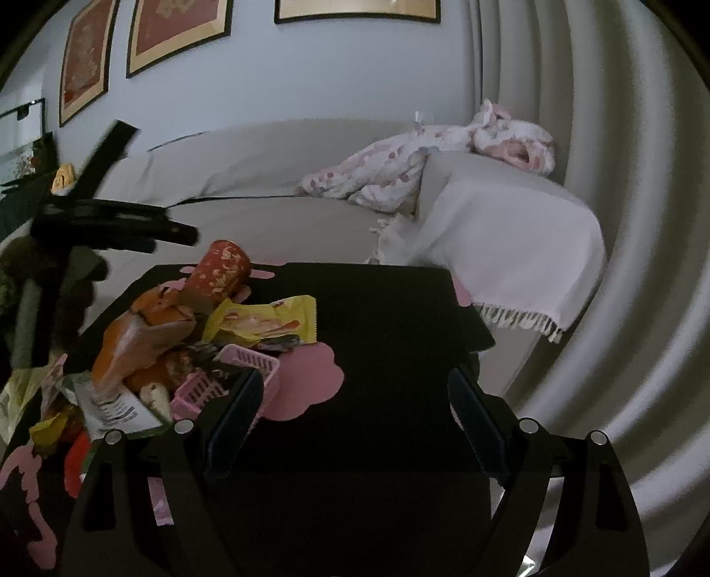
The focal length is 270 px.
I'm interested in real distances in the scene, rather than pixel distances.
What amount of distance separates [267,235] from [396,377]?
19.21 inches

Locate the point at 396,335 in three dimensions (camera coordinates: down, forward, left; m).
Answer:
(0.035, 0.261, -0.040)

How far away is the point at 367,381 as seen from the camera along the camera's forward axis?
21.6 centimetres

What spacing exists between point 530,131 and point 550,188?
0.29 m

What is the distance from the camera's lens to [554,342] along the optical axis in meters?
0.46

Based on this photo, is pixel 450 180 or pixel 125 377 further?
pixel 450 180

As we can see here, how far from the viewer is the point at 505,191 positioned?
0.32 meters

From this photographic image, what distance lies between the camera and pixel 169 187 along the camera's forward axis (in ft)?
2.96

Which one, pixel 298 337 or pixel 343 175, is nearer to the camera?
pixel 298 337

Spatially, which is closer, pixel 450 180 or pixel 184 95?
pixel 450 180

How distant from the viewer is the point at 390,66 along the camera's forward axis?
817 mm

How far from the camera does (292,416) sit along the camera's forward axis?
191mm

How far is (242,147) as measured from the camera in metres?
0.84

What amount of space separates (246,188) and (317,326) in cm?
83.8

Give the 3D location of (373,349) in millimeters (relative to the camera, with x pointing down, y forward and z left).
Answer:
(46, 247, -17)

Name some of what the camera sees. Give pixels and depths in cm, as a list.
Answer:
- red can (222, 271): 29.2 cm
- grey sofa (266, 222): 65.8 cm
- flowered blanket (400, 164): 61.3 cm

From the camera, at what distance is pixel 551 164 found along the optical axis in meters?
0.42

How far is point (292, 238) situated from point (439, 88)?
927mm
